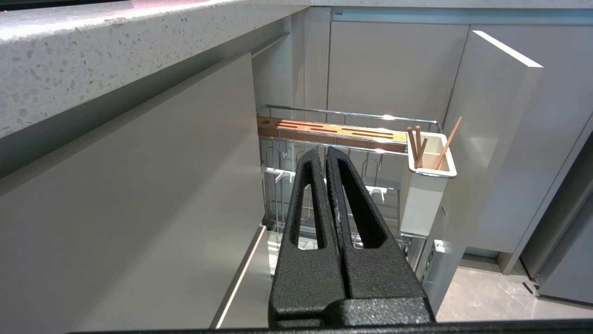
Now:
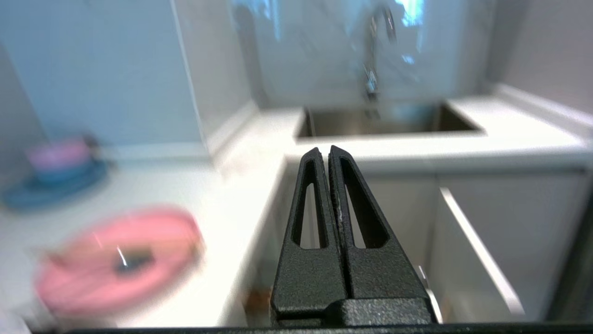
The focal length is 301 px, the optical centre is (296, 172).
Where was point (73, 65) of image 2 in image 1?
out of view
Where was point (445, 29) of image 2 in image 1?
out of view
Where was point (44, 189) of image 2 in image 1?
out of view
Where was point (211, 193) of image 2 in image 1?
out of view
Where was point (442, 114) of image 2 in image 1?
out of view
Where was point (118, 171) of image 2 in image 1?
out of view
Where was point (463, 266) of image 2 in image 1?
[487, 82]
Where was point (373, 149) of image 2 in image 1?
out of view
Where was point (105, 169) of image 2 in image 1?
out of view
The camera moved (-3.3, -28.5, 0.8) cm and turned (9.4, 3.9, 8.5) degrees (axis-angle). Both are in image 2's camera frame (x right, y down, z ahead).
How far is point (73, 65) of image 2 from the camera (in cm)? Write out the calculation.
In image 1: out of view, so can't triangulate
Estimated depth ≈ 65.1 cm
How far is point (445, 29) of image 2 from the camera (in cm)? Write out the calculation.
In image 1: out of view, so can't triangulate
Estimated depth ≈ 107.5 cm
